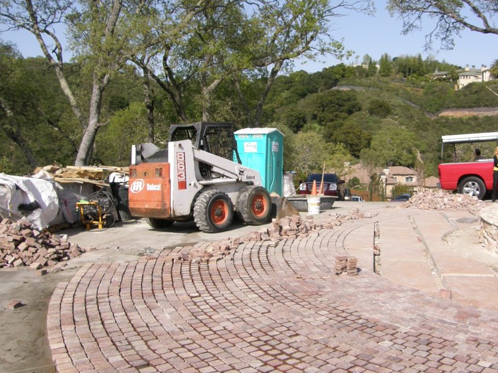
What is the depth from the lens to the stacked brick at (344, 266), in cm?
680.9
